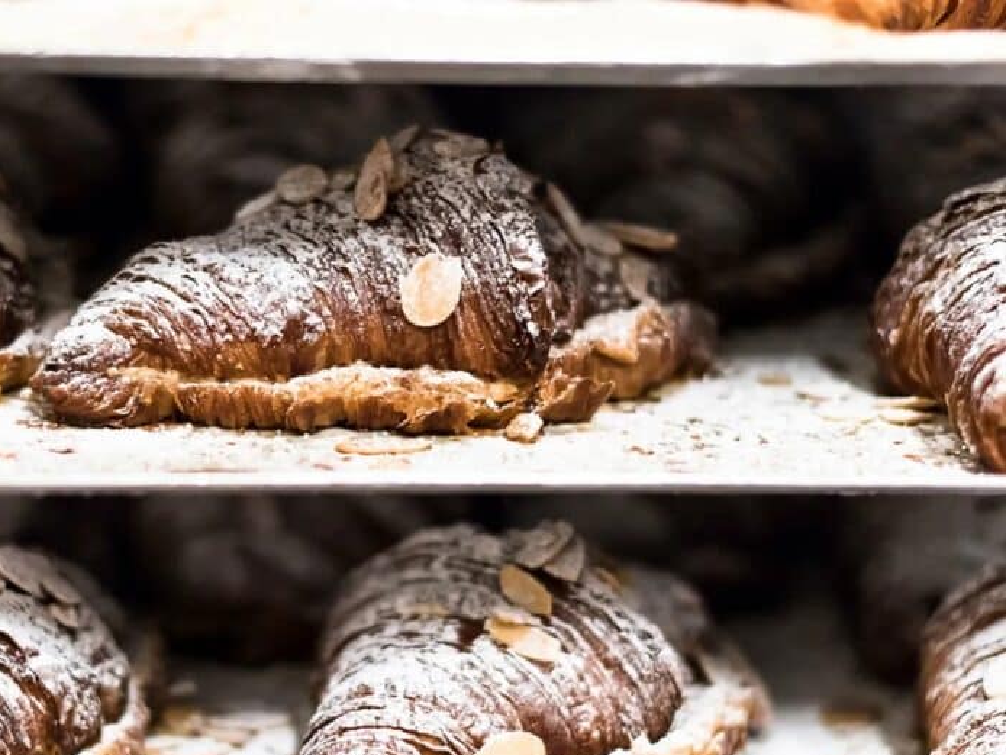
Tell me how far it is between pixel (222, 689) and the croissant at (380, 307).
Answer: Looks like 13.5cm.
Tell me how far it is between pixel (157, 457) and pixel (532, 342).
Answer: Looks like 9.8cm.
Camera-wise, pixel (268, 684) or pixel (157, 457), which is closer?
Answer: Looks like pixel (157, 457).
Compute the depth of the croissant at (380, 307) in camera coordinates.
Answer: Estimated at 63.5cm.
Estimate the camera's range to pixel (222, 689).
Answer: It's about 71.1cm away.
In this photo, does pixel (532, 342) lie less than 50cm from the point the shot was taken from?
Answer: no
